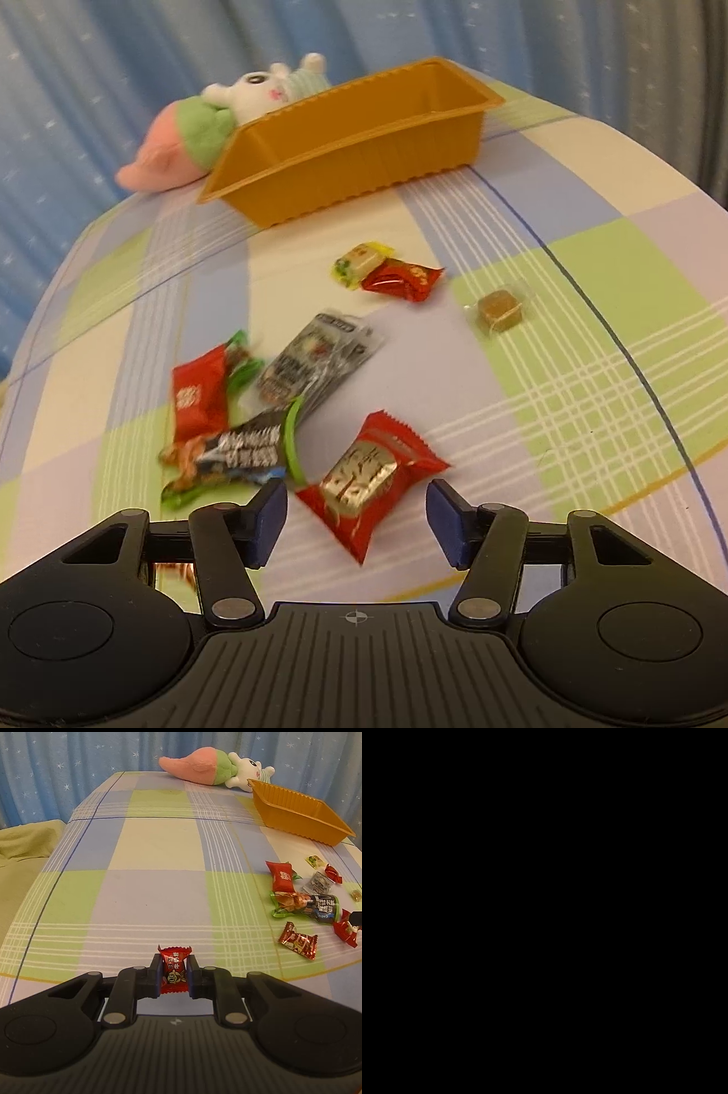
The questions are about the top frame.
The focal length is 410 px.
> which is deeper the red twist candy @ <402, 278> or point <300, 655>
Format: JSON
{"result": "red twist candy @ <402, 278>"}
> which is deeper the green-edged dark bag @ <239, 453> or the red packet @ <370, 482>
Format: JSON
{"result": "green-edged dark bag"}
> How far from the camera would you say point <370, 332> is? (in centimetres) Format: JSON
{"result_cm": 25.7}
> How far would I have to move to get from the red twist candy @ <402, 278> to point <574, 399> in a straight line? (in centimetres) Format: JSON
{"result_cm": 12.8}
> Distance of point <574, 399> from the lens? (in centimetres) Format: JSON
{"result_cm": 19.5}
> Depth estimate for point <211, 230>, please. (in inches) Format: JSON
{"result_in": 17.2}
